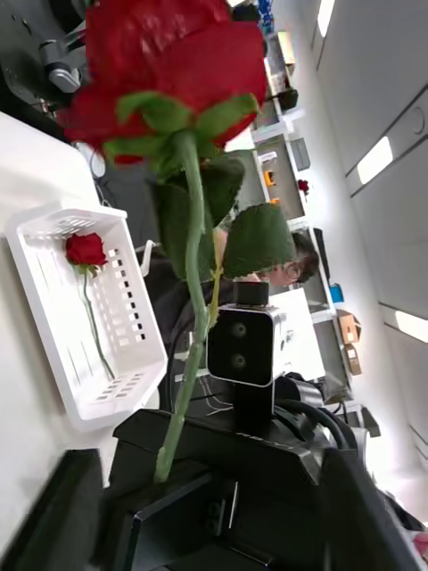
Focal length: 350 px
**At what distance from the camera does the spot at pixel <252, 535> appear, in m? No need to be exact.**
roughly 0.15 meters

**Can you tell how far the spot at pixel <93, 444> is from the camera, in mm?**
roughly 641 millimeters

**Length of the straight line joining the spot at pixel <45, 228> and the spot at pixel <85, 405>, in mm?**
roughly 316 millimeters

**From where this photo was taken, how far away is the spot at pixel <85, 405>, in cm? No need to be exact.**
roughly 61 centimeters

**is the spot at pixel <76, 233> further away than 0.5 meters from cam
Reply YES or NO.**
YES

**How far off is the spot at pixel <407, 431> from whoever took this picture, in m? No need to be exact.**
roughly 4.79 meters

